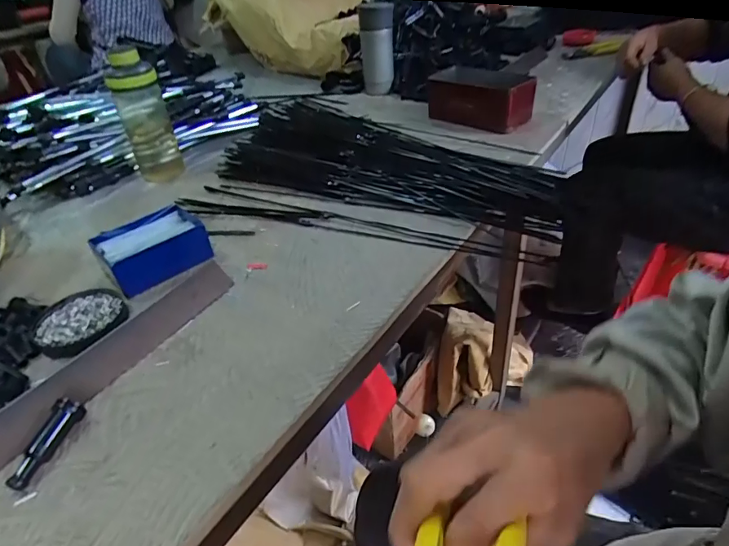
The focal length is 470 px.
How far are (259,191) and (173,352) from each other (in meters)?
0.341

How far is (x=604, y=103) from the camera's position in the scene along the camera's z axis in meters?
1.371

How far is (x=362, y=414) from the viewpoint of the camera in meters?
0.864

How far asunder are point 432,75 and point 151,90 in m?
0.497

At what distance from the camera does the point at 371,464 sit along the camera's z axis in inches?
46.97

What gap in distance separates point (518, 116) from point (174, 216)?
0.553 m

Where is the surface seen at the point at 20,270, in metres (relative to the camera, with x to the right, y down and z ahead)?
(-0.439, -0.003, 0.594)

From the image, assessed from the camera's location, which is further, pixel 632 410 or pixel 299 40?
pixel 299 40

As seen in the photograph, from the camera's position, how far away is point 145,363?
1.408ft

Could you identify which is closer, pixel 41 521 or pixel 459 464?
pixel 459 464

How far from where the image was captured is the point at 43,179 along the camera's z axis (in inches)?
29.18

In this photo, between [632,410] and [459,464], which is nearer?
[459,464]

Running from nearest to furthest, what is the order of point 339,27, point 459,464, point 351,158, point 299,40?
point 459,464
point 351,158
point 299,40
point 339,27

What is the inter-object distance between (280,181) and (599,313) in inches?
38.65

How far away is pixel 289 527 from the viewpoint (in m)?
1.007

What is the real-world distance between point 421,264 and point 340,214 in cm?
16.0

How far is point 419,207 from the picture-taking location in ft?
1.991

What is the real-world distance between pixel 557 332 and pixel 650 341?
1178 mm

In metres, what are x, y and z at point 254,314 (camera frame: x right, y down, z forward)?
(-0.113, 0.043, 0.474)

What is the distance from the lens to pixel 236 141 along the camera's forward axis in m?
0.841

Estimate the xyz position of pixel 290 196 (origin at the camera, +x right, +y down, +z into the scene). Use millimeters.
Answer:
(-108, -111, 679)

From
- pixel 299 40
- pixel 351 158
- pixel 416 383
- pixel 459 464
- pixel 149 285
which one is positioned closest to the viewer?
pixel 459 464

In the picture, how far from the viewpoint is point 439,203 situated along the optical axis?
60.4 centimetres
